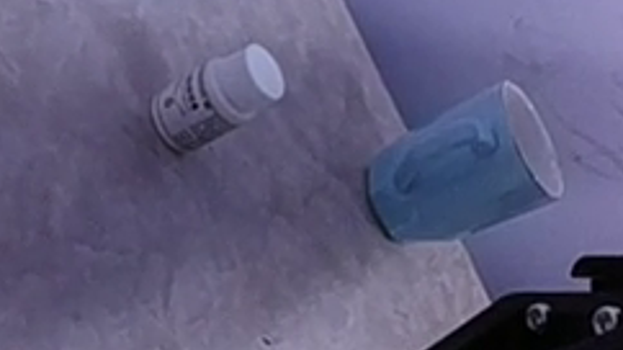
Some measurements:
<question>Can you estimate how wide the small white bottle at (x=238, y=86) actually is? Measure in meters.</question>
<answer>Approx. 0.031 m</answer>
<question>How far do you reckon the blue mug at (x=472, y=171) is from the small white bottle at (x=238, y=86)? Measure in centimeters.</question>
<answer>Approx. 19.4 cm</answer>
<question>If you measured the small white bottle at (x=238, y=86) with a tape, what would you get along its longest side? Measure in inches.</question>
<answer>Approx. 2.6 in</answer>
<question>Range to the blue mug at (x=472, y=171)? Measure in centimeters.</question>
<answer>Approx. 55.2 cm</answer>
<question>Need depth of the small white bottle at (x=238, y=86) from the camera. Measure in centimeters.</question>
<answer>Approx. 41.3 cm</answer>
